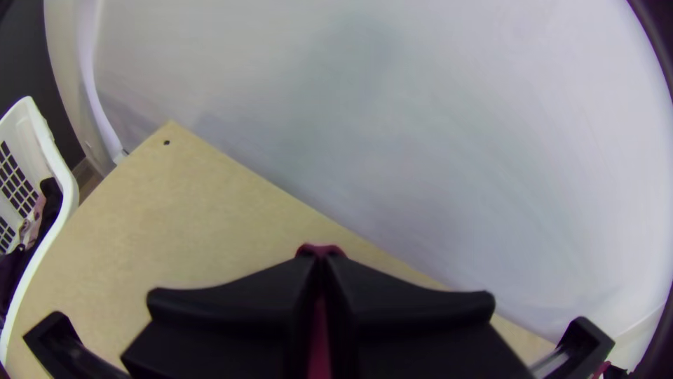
Q: Measured from the camera, is the spot at (322, 118) farther than the spot at (444, 52)? (Y/N)
A: Y.
Q: How far is the spot at (140, 69) from where the picture was taken? Round it. Reply in plain English.
A: That's 27 cm.
Q: How far into the scene is the spot at (184, 286), counting from the camera? Round it. Reply in plain English.
A: The spot at (184, 286) sits about 15 cm away.
